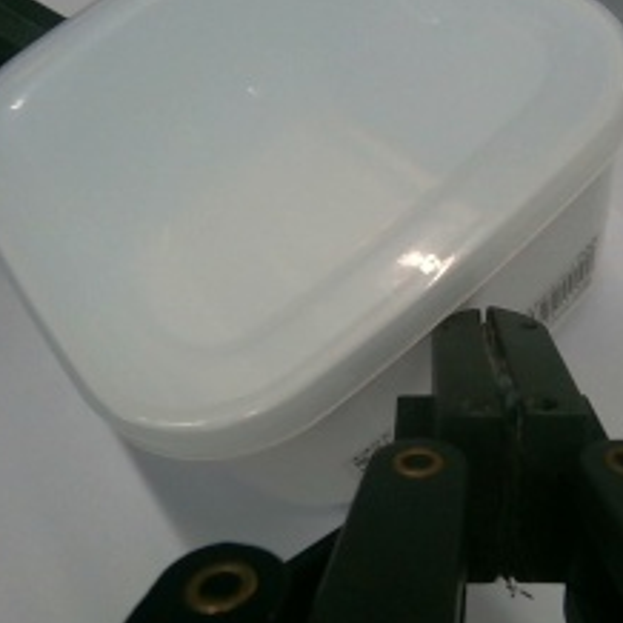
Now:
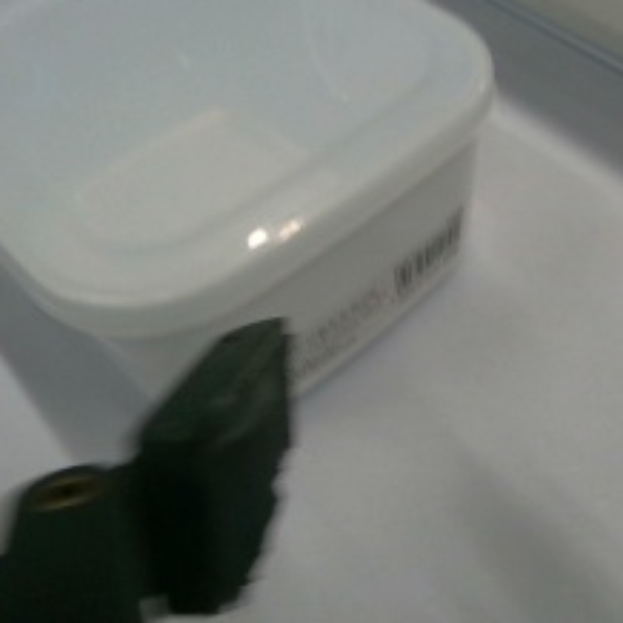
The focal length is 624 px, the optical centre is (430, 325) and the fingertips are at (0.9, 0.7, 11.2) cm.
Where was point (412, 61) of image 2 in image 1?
[535, 57]
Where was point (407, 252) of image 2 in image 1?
[540, 287]
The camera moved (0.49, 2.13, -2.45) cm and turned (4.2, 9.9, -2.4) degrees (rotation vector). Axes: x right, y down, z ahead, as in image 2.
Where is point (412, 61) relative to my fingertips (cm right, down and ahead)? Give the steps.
Same point in image 1: (535, 57)
Lens distortion: small
Corrected for the turn = (535, 57) rotated by (-4.2, -9.9, 2.4) degrees = (435, 115)
Shift in y = 115 − 61 = 54 px
Pixels from centre = 115 − 325 = -210 px
Depth = (focal length × move down − pixels from centre × move ahead) ÷ shift = (624 × 2.13 − (-210) × (-2.45)) ÷ 54 = (1329.12 − 514.5) ÷ 54 = 814.62 ÷ 54 = 15.1 cm
Right of the camera = (x − centre x) × depth ÷ focal length = (412 − 430) × 15.1 ÷ 624 = -0.4 cm
Down from the camera = (y − centre y) × depth ÷ focal length = (61 − 325) × 15.1 ÷ 624 = -6.4 cm
Offset = (right, down, depth) − fingertips = (-0.4, -6.4, 15.1) − (0.9, 0.7, 11.2) = (-1.3, -7.1, 3.9) cm
Between the fingers? no
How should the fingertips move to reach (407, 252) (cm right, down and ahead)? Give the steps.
Same point in image 1: (540, 287)
Lens distortion: small
Corrected for the turn = (540, 287) rotated by (-4.2, -9.9, 2.4) degrees = (431, 335)
Shift in y = 335 − 252 = 83 px
Pixels from centre = 335 − 325 = 10 px
Depth = (focal length × move down − pixels from centre × move ahead) ÷ shift = (624 × 2.13 − 10 × (-2.45)) ÷ 83 = (1329.12 − (-24.5)) ÷ 83 = 1353.62 ÷ 83 = 16.3 cm
Right of the camera = (x − centre x) × depth ÷ focal length = (407 − 430) × 16.3 ÷ 624 = -0.6 cm
Down from the camera = (y − centre y) × depth ÷ focal length = (252 − 325) × 16.3 ÷ 624 = -1.9 cm
Offset = (right, down, depth) − fingertips = (-0.6, -1.9, 16.3) − (0.9, 0.7, 11.2) = (-1.5, -2.6, 5.1) cm
Between the fingers? no
